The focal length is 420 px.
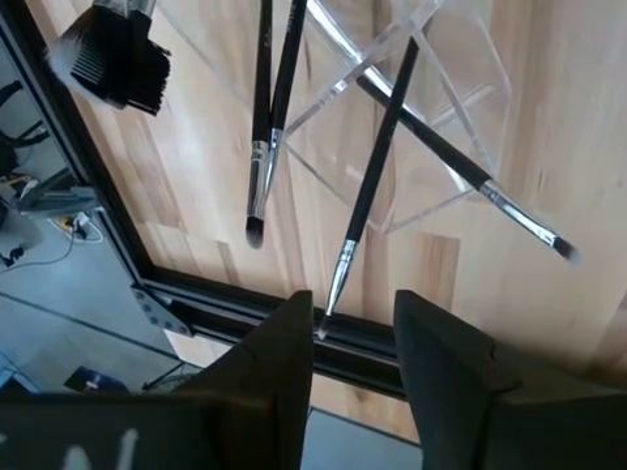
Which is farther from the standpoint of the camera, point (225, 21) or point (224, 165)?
point (224, 165)

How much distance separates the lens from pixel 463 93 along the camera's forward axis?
8.04 inches

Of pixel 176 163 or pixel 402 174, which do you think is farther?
pixel 176 163

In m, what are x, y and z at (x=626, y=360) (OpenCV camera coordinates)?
(0.199, 0.080, 0.264)

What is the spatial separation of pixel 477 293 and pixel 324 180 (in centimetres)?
12.6

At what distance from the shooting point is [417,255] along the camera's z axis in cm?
28.0

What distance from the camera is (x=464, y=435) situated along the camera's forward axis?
68 mm

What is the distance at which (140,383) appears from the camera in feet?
11.089

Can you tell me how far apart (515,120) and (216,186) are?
0.207 meters

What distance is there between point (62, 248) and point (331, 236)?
259.5 cm

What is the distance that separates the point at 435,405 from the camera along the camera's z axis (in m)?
0.079

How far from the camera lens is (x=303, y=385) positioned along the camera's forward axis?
8.6cm

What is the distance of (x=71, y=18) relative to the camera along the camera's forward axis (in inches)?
10.80

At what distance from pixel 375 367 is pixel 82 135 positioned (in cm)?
30.7

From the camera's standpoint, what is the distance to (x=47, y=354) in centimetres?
396.0

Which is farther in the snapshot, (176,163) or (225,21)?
(176,163)

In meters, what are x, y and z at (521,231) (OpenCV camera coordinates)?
(0.118, -0.002, 0.238)
